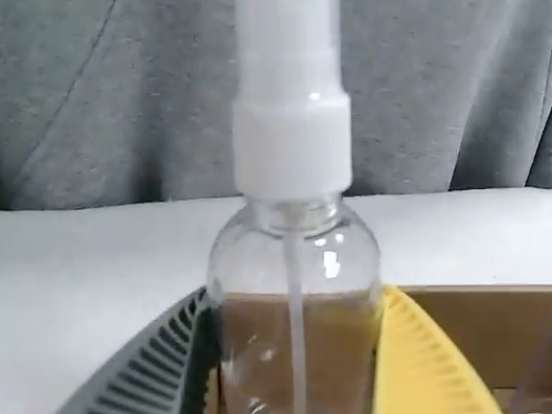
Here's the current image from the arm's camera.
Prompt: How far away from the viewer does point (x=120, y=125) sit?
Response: Approx. 11.7 inches.

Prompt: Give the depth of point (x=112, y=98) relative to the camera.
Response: Approx. 11.2 inches.

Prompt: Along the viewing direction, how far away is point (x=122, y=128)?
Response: Approx. 11.7 inches.

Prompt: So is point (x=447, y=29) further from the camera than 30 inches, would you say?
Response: No.

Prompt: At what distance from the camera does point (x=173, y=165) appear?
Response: Approx. 12.9 inches.

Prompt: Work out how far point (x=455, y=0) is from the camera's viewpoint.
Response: Approx. 10.9 inches.

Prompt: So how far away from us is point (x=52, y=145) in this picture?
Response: Approx. 11.7 inches.

